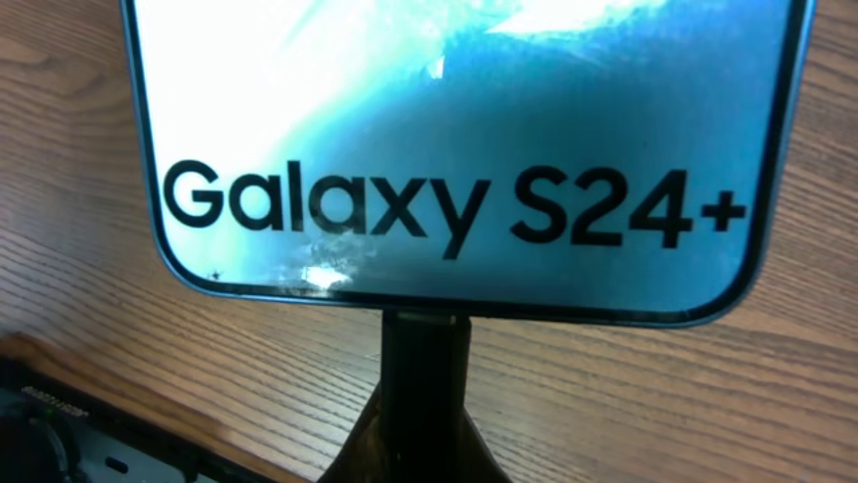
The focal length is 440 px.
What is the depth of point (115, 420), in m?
0.270
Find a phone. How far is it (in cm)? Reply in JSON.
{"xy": [496, 158], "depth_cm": 5.0}
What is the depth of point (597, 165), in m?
0.049
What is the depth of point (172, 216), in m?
0.057
